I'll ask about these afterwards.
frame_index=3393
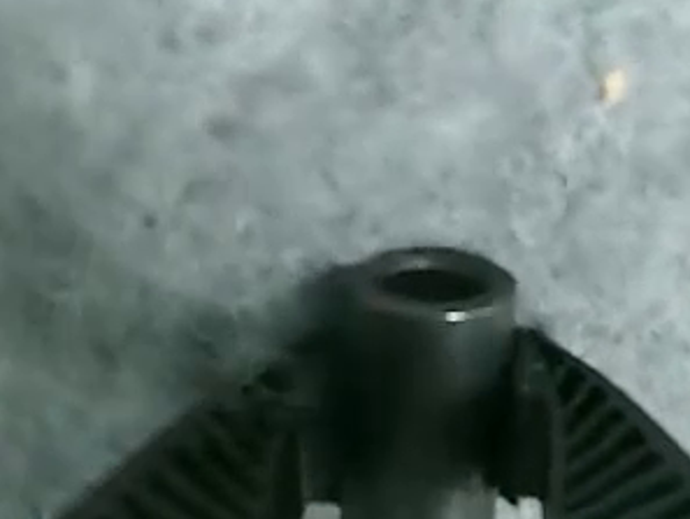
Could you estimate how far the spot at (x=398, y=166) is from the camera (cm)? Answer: 10.1 centimeters
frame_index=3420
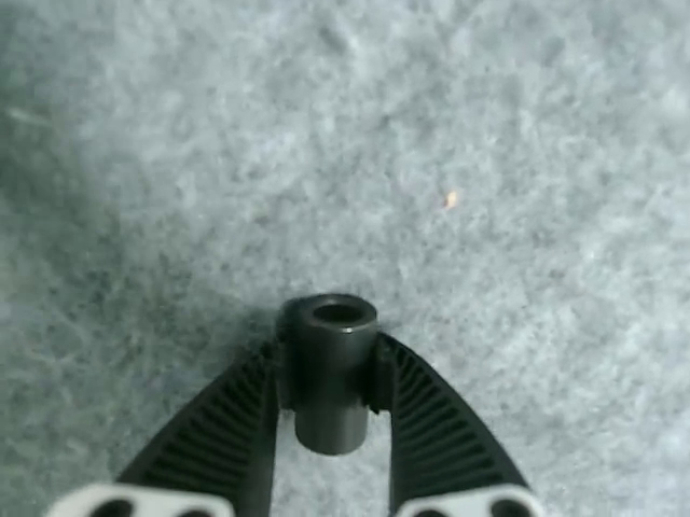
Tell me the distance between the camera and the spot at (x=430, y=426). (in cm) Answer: 9.1 centimeters
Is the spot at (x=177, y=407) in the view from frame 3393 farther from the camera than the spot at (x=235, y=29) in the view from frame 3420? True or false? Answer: true
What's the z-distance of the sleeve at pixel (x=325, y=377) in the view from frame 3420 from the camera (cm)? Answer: 10.6 centimeters
